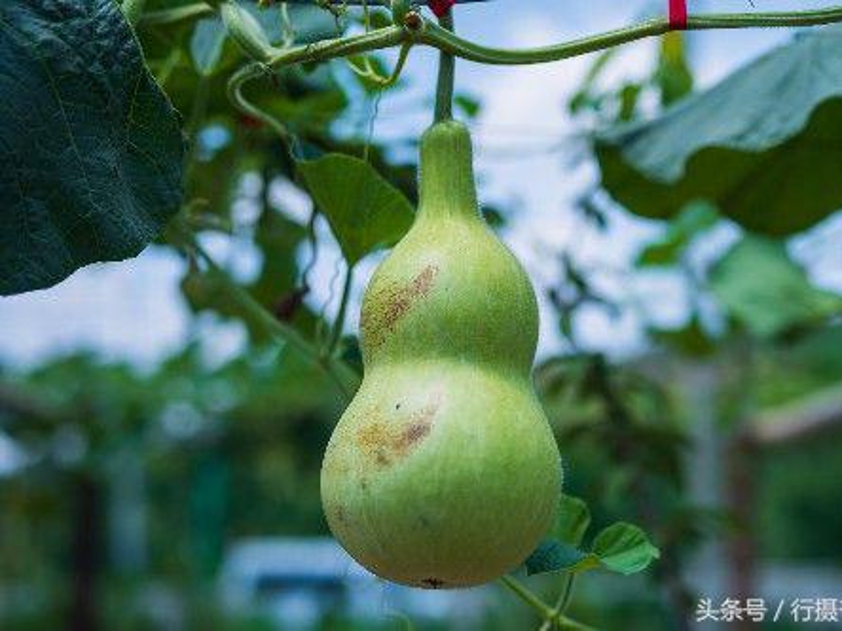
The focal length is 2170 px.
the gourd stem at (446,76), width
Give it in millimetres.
9 millimetres.
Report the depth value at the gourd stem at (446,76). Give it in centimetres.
121 centimetres.
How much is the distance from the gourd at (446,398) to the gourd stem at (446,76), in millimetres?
195 millimetres.
